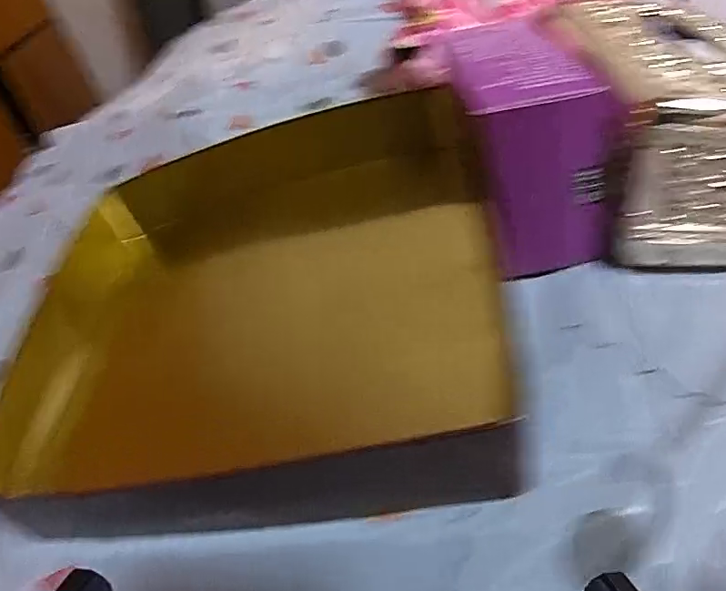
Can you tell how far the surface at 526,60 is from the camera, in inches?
Roughly 10.2 in

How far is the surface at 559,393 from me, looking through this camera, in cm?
Roughly 23.6 cm

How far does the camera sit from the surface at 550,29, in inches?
Roughly 11.3 in

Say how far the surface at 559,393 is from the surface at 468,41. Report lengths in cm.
Roughly 20.0 cm

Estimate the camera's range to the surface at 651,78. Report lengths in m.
Roughly 0.227 m

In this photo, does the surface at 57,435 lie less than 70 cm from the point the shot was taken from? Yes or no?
Yes

